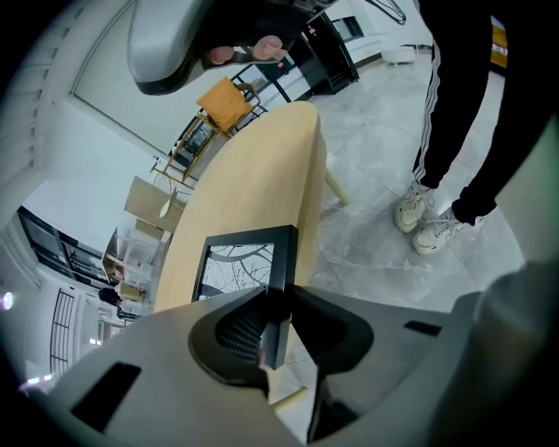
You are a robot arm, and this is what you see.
Q1. Along the viewing direction, how far away is the spot at pixel (371, 198)? No need to be exact. Say it as you would aloud.
A1. forty-eight centimetres

Q2. Find the distance between the spot at pixel (178, 209) and the spot at pixel (353, 180). No need to be exact. Say it as you would aloud.
A2. two hundred six centimetres

Q3. Which one is deeper in the image, the spot at pixel (361, 238) or the spot at pixel (178, 209)?
A3. the spot at pixel (178, 209)

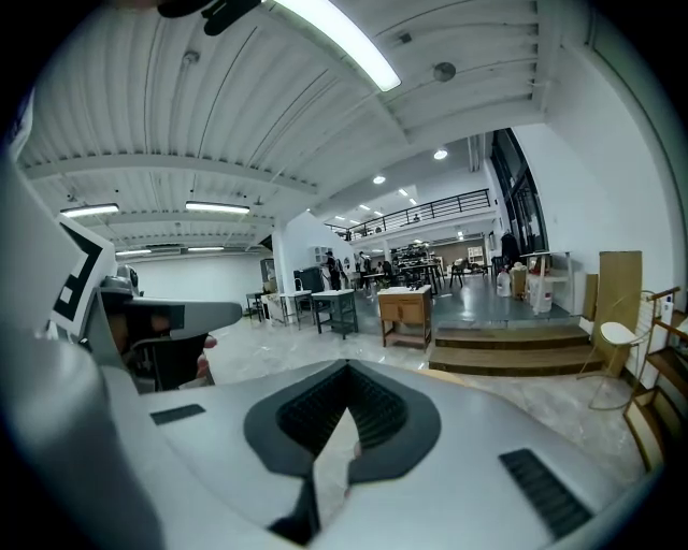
Q4. Along the viewing direction, how far away is the spot at pixel (469, 342)? No need to be exact. Say it as you would aloud.
A4. one hundred forty-six centimetres

Q5. Find the distance between the spot at pixel (469, 342) and the spot at pixel (362, 156). No need to be exact. Say it as you would aloud.
A5. two hundred ninety-three centimetres

Q6. Which one is deeper in the image, the spot at pixel (269, 341) or the spot at pixel (277, 215)?
A6. the spot at pixel (277, 215)

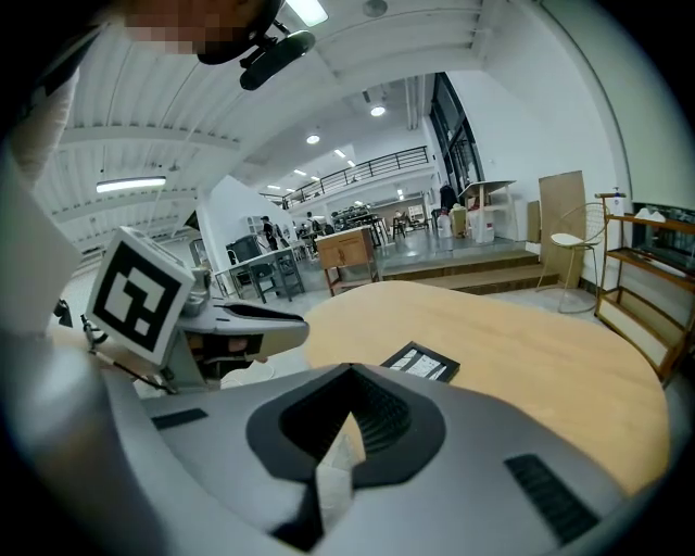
Q7. Along the viewing direction, how far away is the spot at pixel (230, 197)? No need to be exact. Say it as you would aloud.
A7. three hundred seventy-two centimetres

Q8. Find the distance between the spot at pixel (407, 289) and the spot at pixel (424, 277). No need to be exact. Say it as you would aloud.
A8. one hundred seventeen centimetres

Q9. Which one is deeper in the image, the spot at pixel (477, 177) or the spot at pixel (466, 297)?
A9. the spot at pixel (477, 177)

